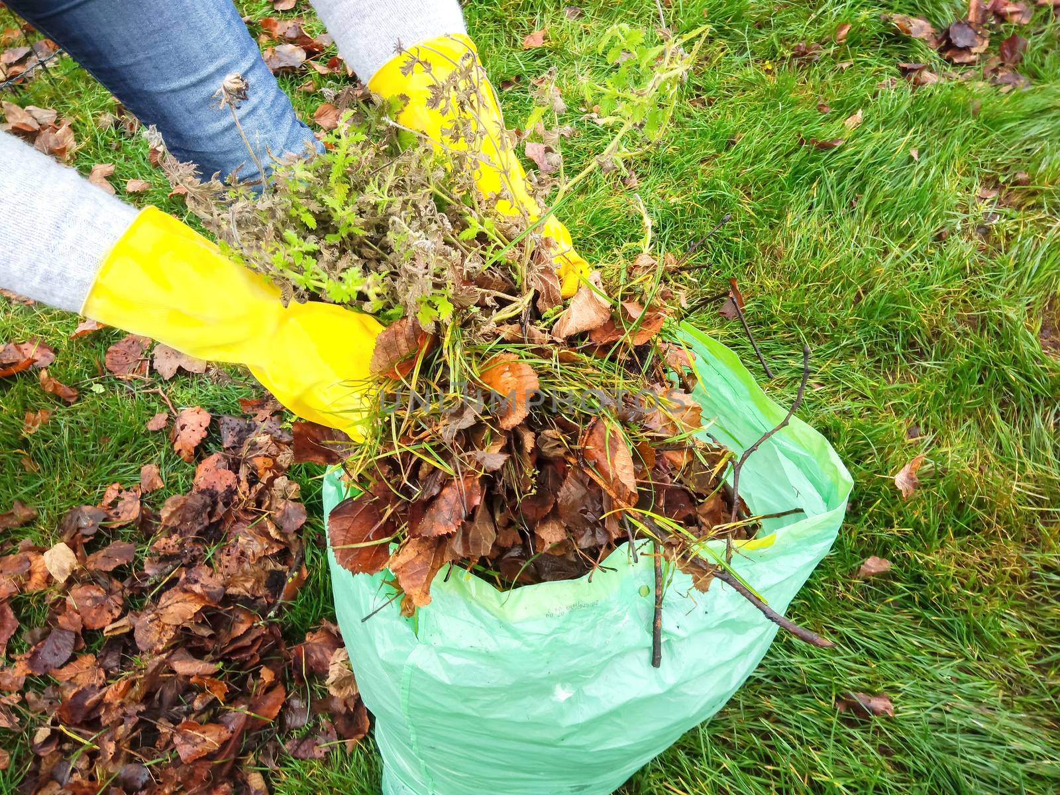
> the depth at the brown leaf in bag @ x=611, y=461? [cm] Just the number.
60.2
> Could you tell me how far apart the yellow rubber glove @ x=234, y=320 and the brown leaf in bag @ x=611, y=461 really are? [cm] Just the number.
34.0
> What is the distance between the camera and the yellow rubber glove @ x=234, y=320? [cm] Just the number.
68.0
